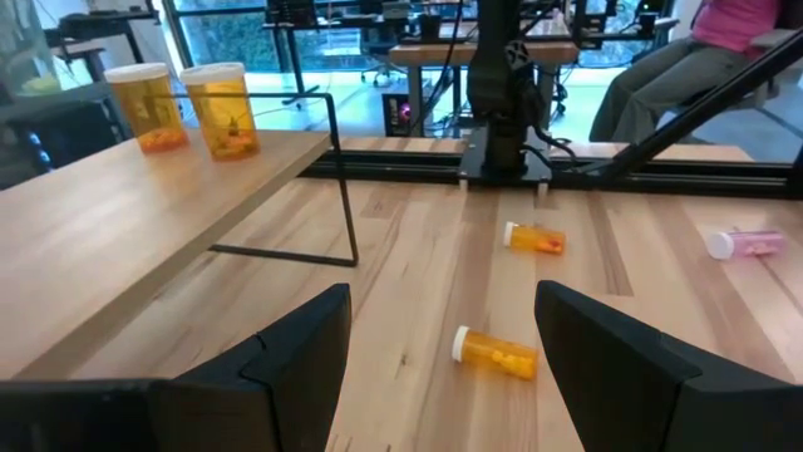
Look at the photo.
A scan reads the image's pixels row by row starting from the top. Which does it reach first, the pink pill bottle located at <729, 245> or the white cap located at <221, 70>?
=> The white cap.
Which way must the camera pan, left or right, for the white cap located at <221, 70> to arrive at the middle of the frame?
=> Left.
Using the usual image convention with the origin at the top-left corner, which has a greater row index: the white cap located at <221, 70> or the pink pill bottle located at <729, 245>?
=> The pink pill bottle.
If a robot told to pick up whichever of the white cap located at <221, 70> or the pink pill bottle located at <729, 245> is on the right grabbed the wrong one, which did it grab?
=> The white cap.
